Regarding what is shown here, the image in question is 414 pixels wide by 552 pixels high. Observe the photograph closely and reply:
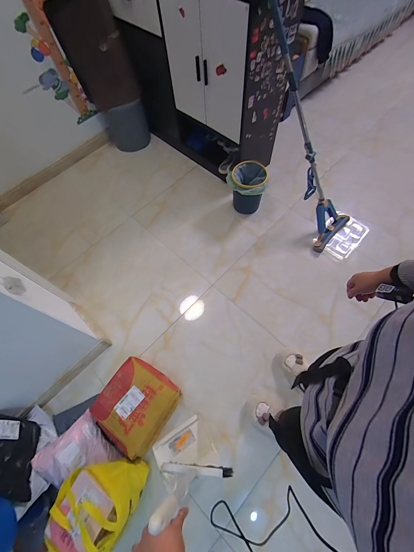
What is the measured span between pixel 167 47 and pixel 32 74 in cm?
86.2

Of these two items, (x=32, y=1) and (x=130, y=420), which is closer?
(x=130, y=420)

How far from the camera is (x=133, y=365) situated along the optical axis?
1.216 metres

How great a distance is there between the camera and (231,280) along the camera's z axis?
1.551 meters

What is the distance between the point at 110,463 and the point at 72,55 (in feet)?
7.672

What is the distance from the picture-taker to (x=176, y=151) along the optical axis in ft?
6.878

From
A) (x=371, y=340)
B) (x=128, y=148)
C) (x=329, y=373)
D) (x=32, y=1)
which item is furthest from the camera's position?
(x=128, y=148)

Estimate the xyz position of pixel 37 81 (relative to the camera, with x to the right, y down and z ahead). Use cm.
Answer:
(-105.7, -120.9, 156.5)

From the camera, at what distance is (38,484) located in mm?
1040

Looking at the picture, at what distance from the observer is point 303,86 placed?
2104 mm

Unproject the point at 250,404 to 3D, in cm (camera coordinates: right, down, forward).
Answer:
(21.1, 62.8, 122.8)

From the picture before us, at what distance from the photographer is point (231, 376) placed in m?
1.299

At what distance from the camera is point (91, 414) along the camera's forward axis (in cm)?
118.1

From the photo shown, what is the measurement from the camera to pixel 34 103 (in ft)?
5.404

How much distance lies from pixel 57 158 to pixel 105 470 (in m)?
2.125

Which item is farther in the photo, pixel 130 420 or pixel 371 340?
pixel 130 420

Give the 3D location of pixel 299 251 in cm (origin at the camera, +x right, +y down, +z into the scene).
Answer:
(61.2, -16.3, 167.0)

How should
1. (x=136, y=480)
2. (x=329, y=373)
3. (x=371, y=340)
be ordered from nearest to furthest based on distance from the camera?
(x=371, y=340), (x=329, y=373), (x=136, y=480)

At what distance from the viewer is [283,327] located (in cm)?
142.7

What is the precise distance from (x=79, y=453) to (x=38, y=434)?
7.90 inches

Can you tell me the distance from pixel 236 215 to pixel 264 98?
0.685 m

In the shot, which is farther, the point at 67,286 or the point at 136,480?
the point at 67,286

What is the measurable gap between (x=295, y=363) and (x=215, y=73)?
1514 millimetres
